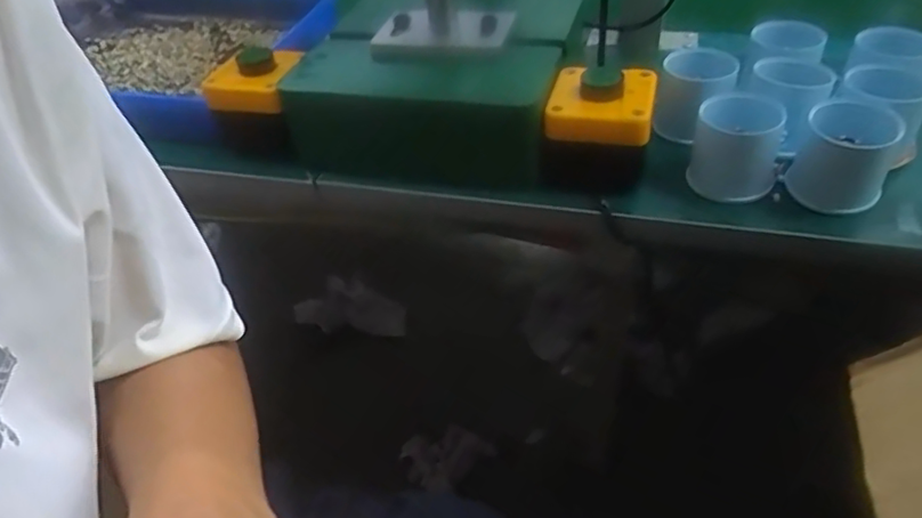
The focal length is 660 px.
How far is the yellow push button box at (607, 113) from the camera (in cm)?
43.0
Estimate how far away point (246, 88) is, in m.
0.482
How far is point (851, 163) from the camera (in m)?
0.383
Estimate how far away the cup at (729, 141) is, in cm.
43.2
